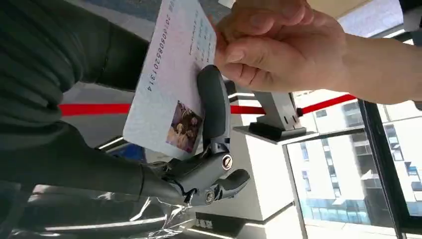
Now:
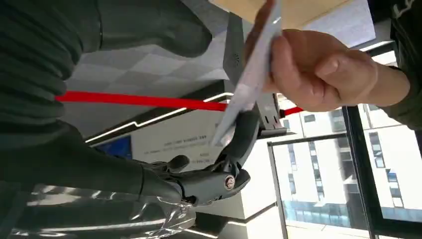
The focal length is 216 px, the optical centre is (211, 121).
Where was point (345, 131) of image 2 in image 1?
[363, 126]
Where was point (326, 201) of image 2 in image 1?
[344, 198]
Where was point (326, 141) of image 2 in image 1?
[341, 136]
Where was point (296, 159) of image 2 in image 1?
[309, 156]
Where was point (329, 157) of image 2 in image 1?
[344, 152]
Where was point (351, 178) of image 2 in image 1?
[369, 172]
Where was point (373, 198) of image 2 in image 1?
[397, 193]
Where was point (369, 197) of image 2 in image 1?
[391, 192]
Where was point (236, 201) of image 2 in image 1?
[252, 203]
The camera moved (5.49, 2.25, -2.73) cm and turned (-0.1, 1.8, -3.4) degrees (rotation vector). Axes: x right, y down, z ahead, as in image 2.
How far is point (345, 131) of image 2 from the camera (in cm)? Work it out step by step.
In image 1: (363, 126)
Lens distortion: small
Corrected for the turn = (363, 126) rotated by (0.1, -1.8, 3.4) degrees = (353, 134)
Parallax in x = 353 - 345 = 8 px, too small to triangulate
Estimated depth ~ 298.8 cm
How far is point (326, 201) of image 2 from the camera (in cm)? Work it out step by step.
In image 1: (344, 198)
Lens distortion: small
Corrected for the turn = (344, 198) rotated by (0.1, -1.8, 3.4) degrees = (330, 204)
Parallax in x = 330 - 326 = 4 px, too small to triangulate
Estimated depth ~ 316.0 cm
